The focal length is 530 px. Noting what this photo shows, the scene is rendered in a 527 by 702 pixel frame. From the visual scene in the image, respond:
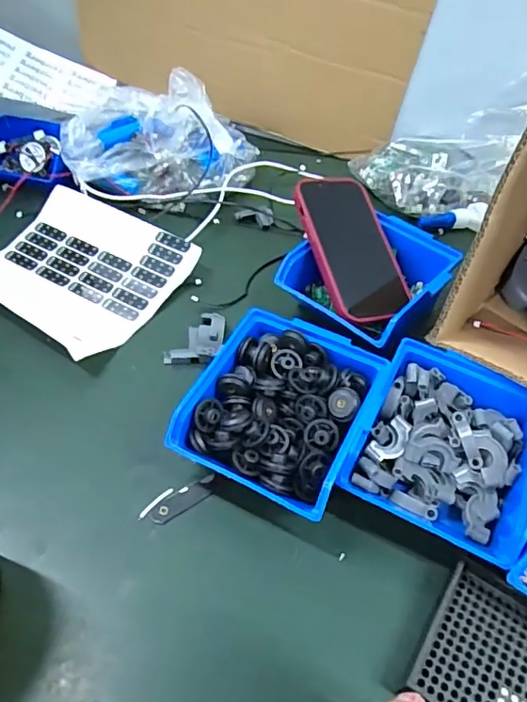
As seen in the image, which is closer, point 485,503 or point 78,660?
point 78,660

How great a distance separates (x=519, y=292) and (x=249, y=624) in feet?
1.186

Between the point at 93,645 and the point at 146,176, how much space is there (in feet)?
1.579

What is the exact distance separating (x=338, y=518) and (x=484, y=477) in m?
0.105

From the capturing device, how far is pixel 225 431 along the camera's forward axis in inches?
14.35

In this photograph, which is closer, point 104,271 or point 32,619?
point 32,619

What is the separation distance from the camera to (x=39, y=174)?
602 millimetres

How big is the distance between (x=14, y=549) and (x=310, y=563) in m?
0.200

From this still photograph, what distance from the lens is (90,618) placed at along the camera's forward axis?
1.083 ft

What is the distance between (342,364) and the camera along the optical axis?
402 mm

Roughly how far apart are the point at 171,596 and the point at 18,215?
0.462 meters

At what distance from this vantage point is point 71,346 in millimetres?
442

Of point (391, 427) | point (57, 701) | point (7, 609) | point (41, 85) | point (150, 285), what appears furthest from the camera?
point (41, 85)

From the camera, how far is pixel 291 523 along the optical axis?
368 mm

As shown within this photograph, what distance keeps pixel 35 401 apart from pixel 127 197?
27.6 cm

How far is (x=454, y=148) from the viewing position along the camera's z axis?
65.5 cm

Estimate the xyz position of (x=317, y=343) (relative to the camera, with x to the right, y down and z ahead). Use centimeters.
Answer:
(4.1, -0.5, 40.0)

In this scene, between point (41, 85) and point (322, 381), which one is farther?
point (41, 85)

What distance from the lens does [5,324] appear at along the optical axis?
18.99 inches

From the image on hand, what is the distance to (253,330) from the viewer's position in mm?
418

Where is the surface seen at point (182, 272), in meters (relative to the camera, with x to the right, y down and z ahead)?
(-0.082, -0.079, 0.527)

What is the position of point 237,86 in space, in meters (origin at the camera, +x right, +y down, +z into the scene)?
(-0.036, -0.370, 0.733)

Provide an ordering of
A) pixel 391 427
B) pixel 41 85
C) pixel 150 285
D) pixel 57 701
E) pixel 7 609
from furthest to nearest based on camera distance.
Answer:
pixel 41 85
pixel 150 285
pixel 391 427
pixel 7 609
pixel 57 701
